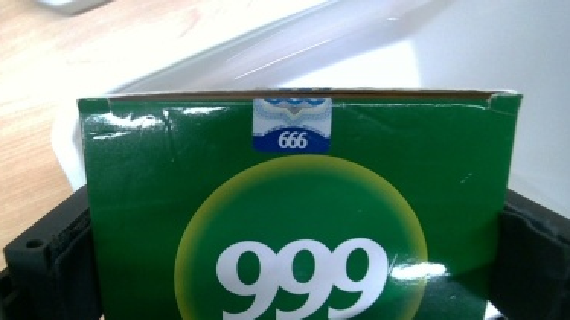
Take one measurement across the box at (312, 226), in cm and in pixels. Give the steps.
Physical span ≈ 8.6 cm
Endpoints: (94, 228), (496, 226)
Span in the image = sqrt((496 - 94)^2 + (228 - 226)^2) = 402 px
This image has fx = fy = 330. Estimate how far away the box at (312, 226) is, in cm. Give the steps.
Depth = focal length * physical span / span in the image = 330 * 8.6 / 402 = 7.1 cm
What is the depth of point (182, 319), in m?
0.073
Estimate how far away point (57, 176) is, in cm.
24.6
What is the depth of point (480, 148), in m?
0.066
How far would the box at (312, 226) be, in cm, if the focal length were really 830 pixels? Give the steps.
Depth = focal length * physical span / span in the image = 830 * 8.6 / 402 = 17.8 cm
